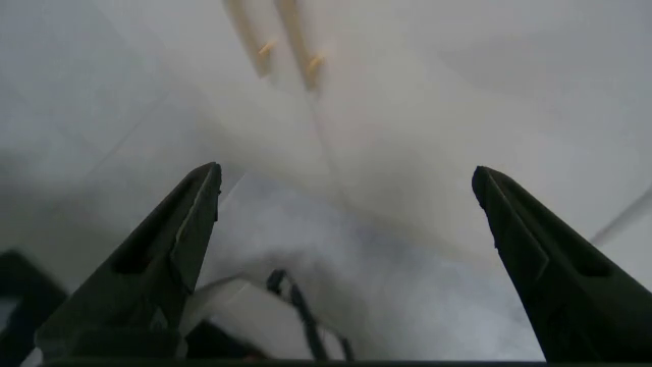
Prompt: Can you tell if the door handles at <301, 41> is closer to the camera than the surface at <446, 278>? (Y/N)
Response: Y

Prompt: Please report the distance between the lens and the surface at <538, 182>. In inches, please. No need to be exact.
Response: Roughly 13 in from the viewpoint.

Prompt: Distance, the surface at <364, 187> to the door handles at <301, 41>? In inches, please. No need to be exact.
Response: Straight line: 12 in.

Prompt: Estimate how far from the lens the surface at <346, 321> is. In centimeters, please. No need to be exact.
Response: It's roughly 79 cm from the lens.

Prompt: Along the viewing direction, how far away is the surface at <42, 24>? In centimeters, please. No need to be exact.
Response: 53 cm, roughly.

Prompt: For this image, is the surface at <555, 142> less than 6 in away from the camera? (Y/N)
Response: N

